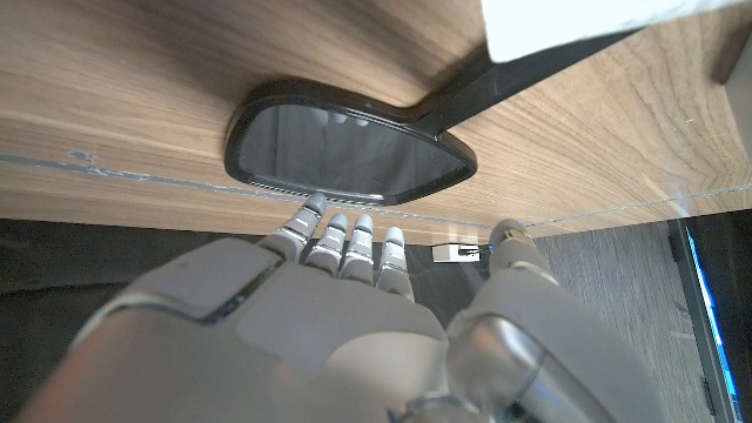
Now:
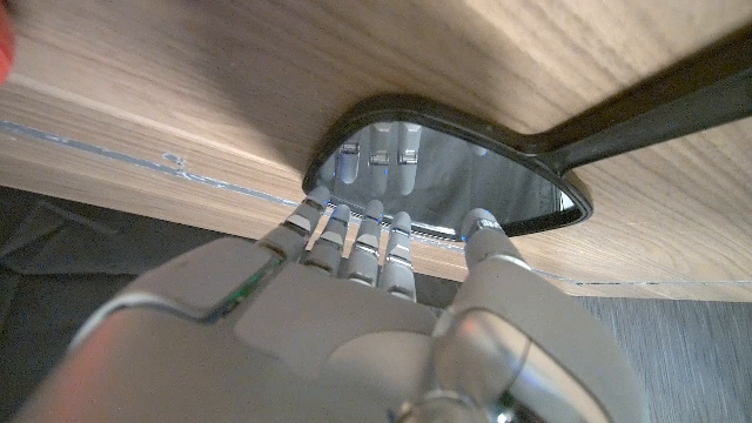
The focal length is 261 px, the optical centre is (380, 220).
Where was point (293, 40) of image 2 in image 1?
[175, 39]
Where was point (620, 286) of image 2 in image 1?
[536, 226]
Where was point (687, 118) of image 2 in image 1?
[497, 89]
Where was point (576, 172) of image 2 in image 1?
[454, 134]
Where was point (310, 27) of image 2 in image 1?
[187, 29]
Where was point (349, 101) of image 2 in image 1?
[245, 89]
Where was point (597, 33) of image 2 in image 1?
[416, 30]
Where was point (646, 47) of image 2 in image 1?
[454, 39]
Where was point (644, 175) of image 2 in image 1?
[503, 132]
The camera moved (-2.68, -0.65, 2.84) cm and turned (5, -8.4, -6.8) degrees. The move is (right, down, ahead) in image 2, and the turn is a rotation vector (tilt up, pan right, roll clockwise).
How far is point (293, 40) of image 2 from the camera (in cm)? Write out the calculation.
Match in image 1: (175, 39)
Lens distortion: small, but non-square pixels can throw off triangulation
Depth ≈ 9.2 cm
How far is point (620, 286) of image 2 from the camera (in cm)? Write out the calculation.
Match in image 1: (536, 226)
Lens distortion: small
With the camera's turn undone = (536, 226) rotated by (-5, 8.4, 6.8) degrees = (592, 274)
Parallax in x = 592 − 620 = -28 px
Pixels from centre = 592 − 380 = 212 px
Depth = (focal length × move right − pixels from centre × move ahead) ÷ parallax = (261 × (-2.68) − 212 × 2.84) ÷ (-28) = (-699.48 − 602.08) ÷ (-28) = -1301.56 ÷ (-28) = 46.5 cm
